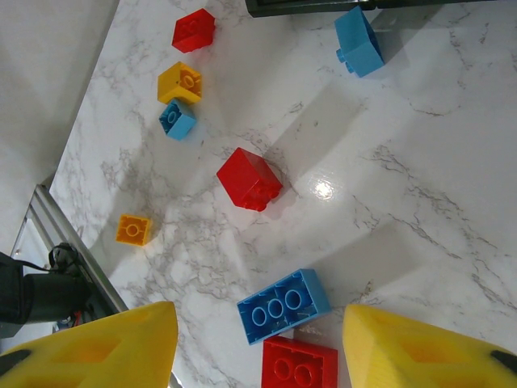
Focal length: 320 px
How far must I translate sideways so my jaws align with the red brick at (299, 367)? -> Right: 25 mm
The blue three-stud brick at (283, 306): how far in front of the fingers, along the direction the hand points? -> 97 mm
How far should the hand move laterally to line up with the blue three-stud brick at (283, 306)? -> Right: 15 mm
Does the TCP fall short of the red brick at (299, 367) after 30 mm along its heading? -> Yes
Camera frame question: should the TCP go up or down to point at the red brick at (299, 367)? -> Down
